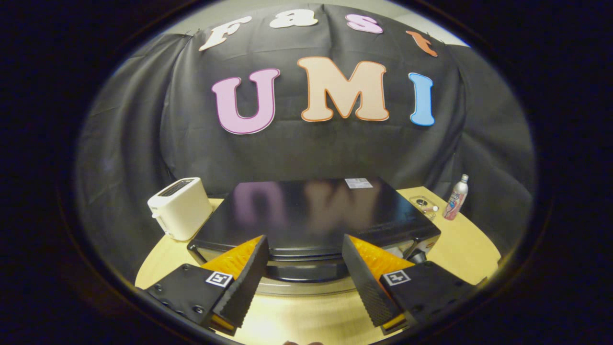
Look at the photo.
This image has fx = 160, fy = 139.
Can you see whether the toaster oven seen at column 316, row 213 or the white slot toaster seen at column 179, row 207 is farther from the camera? the white slot toaster
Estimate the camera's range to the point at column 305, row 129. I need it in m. about 0.543 m
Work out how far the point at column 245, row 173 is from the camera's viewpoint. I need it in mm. about 619 mm
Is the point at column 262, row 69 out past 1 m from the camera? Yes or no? no
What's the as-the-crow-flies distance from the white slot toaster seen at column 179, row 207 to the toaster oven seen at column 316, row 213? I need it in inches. about 15.3 in
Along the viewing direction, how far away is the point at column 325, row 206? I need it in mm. about 226 mm
